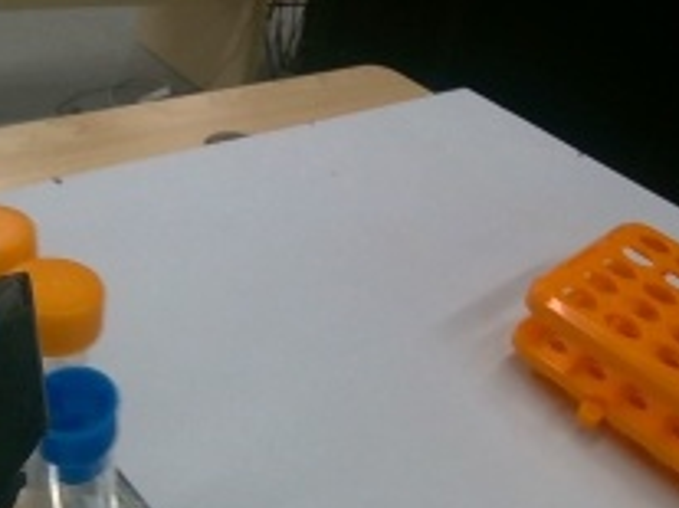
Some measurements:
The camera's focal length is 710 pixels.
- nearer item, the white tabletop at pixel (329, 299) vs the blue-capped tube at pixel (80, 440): the blue-capped tube
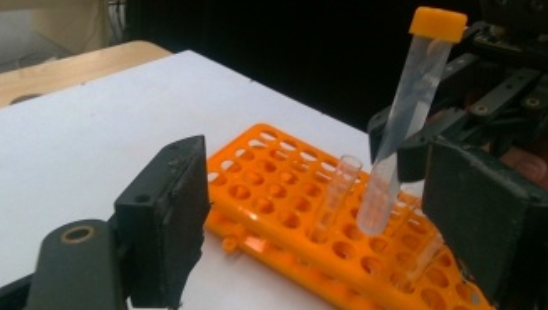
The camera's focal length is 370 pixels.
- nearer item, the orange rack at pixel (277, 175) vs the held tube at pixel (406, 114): the held tube
